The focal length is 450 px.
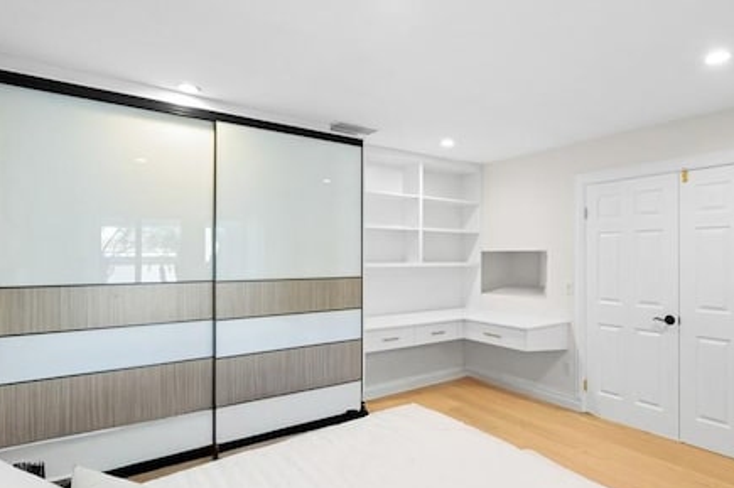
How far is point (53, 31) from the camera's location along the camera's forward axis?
2.39m

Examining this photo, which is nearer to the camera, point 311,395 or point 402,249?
point 311,395

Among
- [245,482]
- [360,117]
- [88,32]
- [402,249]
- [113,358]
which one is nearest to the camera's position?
[245,482]

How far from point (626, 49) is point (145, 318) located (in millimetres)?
3178

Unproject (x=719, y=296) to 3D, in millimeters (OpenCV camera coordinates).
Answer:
(2526, 373, 2907)

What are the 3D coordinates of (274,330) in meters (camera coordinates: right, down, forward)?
(-0.67, 0.65, 3.50)

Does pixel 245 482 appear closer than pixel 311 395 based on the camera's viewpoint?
Yes

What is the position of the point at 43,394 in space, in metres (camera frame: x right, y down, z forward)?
(-1.77, 0.84, 2.77)

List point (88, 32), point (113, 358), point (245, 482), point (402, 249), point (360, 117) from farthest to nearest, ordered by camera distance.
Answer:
point (402, 249) → point (360, 117) → point (113, 358) → point (88, 32) → point (245, 482)

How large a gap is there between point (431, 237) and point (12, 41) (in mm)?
3632

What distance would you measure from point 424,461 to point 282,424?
1.94 metres

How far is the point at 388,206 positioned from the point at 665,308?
271 cm

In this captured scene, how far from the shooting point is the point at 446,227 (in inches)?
200

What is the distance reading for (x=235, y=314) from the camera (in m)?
3.34

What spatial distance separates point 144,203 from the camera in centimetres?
304

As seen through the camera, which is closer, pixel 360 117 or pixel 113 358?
pixel 113 358

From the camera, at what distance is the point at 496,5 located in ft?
6.08

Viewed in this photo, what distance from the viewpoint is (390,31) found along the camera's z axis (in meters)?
2.14

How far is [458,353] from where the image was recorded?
5092 mm

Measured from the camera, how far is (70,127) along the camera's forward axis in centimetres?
286

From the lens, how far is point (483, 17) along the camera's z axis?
1.95m

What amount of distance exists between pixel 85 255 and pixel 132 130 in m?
0.81

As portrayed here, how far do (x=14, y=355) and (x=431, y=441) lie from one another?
231 cm
